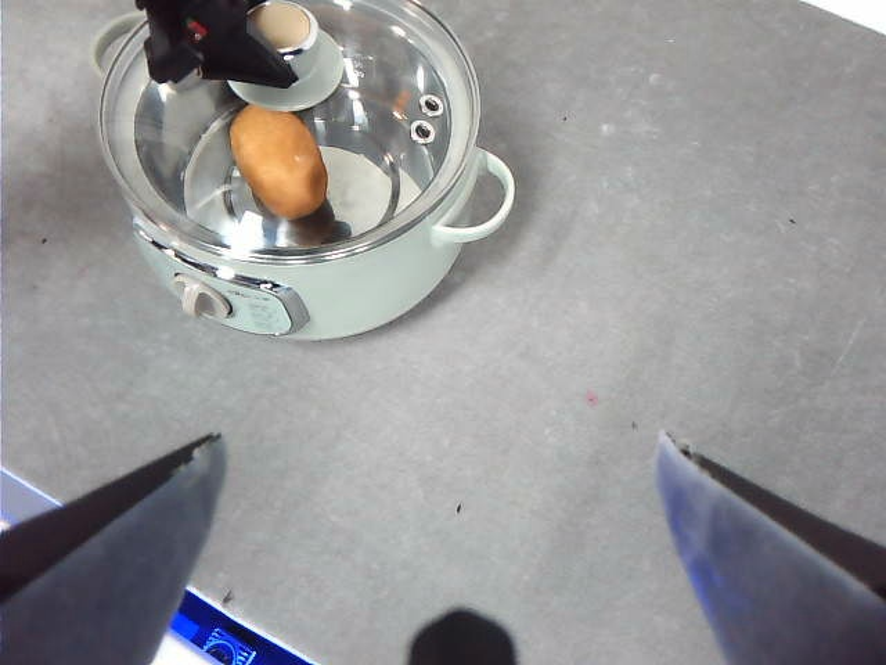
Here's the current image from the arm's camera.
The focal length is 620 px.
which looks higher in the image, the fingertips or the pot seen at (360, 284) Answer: the pot seen at (360, 284)
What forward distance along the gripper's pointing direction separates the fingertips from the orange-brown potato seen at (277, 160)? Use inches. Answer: roughly 12.7 inches
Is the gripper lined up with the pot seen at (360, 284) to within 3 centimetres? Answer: nope
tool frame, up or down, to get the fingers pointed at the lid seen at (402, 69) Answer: up
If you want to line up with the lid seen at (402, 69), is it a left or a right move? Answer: left
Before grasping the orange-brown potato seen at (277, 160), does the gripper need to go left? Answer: yep
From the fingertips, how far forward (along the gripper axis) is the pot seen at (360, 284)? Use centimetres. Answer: roughly 27.0 centimetres
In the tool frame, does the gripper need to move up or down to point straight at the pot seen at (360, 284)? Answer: down
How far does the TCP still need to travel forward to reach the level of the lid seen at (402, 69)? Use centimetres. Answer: roughly 37.2 centimetres
